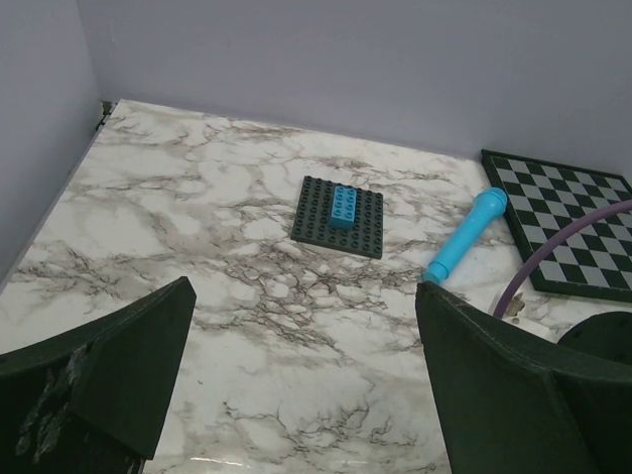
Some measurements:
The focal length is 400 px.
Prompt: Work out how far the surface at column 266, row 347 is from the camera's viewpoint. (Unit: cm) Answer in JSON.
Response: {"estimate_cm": 43.2}

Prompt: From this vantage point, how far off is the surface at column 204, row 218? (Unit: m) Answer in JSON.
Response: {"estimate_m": 0.533}

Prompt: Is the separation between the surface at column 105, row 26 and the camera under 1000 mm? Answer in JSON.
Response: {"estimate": true}

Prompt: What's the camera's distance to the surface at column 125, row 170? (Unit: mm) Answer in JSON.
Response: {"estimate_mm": 561}

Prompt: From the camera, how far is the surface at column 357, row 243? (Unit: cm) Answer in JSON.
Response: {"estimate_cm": 54.4}

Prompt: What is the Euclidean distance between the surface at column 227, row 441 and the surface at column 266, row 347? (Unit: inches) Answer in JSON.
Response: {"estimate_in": 4.0}

